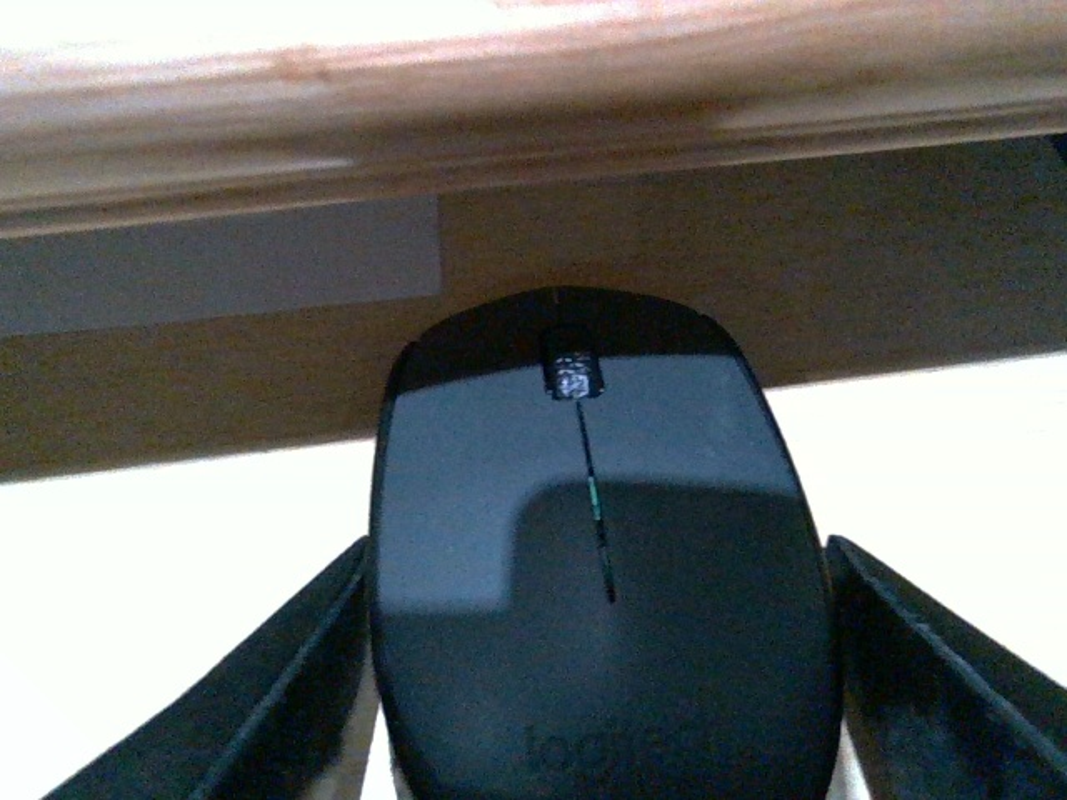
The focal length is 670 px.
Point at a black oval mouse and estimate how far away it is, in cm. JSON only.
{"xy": [602, 624], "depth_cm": 7.6}
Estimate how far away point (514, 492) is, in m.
0.086
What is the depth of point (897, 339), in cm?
12.4
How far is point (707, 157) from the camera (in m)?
0.063
